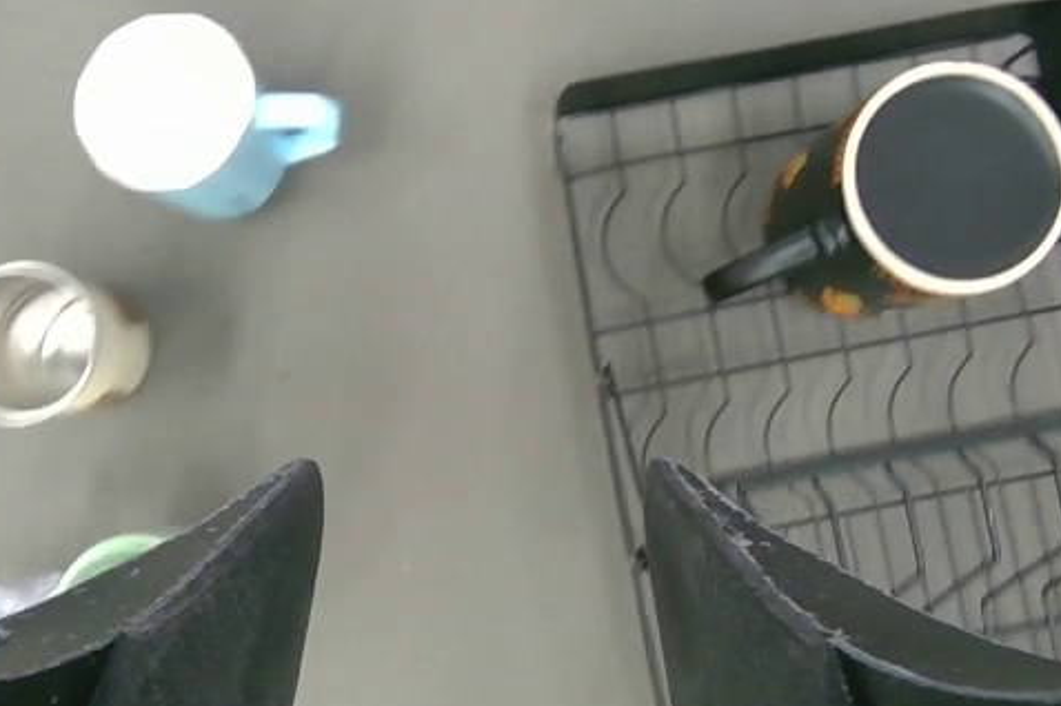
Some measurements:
From the dark mug at pixel <935, 194> to the light blue mug at pixel <176, 125> it is 14 in.
The true width of the light blue mug at pixel <176, 125> is 4 in.
Of the light blue mug at pixel <176, 125> and the dish rack at pixel <1019, 531>, the lower depth value goes to the light blue mug.
